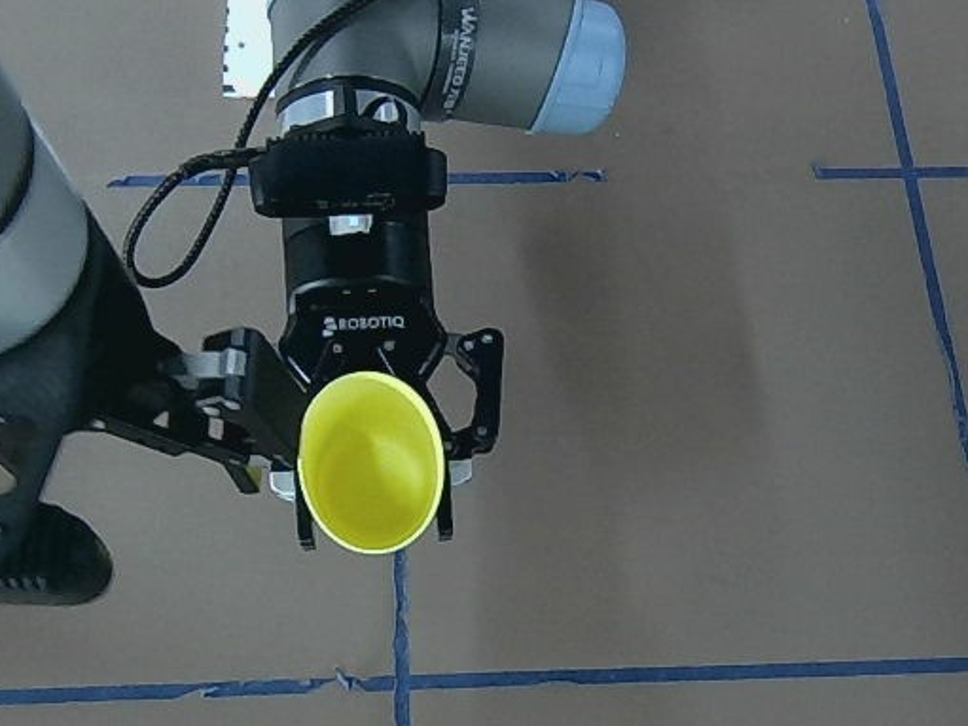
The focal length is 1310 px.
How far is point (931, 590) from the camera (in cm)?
87.9
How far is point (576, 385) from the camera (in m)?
0.929
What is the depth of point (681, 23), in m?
1.069
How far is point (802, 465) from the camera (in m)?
0.914
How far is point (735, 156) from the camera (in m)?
1.016
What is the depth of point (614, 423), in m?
0.919
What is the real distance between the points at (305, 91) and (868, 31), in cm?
61.5
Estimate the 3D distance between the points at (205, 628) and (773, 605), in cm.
37.4
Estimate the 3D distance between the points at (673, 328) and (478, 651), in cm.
28.8
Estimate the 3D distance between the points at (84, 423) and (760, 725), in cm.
54.1
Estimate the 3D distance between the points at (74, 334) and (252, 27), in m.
0.722
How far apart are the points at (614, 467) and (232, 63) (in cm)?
44.8
